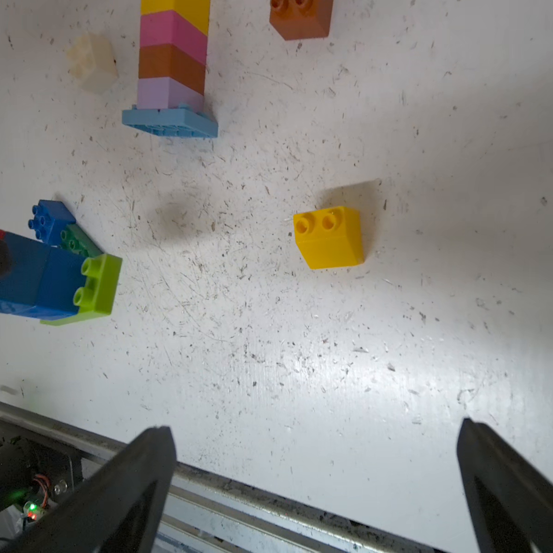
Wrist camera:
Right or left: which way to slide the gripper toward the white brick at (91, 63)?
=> Left, I think.
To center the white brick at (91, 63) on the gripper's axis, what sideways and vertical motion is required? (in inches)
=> The sideways and vertical offset from the gripper's axis to the white brick at (91, 63) is 7.4 inches to the left and 4.6 inches up.
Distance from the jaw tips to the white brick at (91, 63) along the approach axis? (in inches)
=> Still 9.7 inches.
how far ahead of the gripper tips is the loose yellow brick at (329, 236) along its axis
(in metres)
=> 0.099 metres more.
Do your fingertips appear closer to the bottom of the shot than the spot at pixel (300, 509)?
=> No.
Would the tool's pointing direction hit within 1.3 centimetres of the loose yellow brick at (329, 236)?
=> No.
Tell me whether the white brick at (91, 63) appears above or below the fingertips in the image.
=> The white brick at (91, 63) appears above the fingertips in the image.
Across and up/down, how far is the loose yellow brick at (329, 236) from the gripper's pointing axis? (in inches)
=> The gripper should go 0.4 inches to the right and 1.1 inches up.
